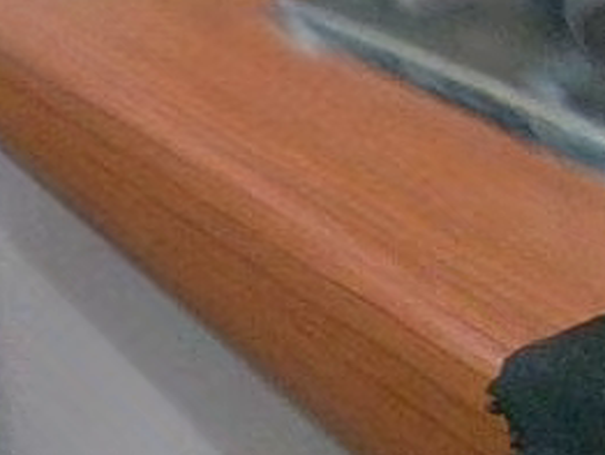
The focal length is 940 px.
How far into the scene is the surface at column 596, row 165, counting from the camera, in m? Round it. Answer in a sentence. From the lens, the surface at column 596, row 165 is about 0.19m away.
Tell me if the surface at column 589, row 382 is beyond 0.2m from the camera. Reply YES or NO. NO
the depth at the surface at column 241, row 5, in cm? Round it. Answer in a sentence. The surface at column 241, row 5 appears at a camera distance of 27cm.
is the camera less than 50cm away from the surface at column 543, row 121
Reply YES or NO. YES
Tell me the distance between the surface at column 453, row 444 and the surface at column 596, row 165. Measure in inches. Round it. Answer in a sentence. distance from the surface at column 453, row 444 to the surface at column 596, row 165 is roughly 3in
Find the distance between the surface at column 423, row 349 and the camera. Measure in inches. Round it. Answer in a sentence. Looking through the camera, the surface at column 423, row 349 is about 6in away.
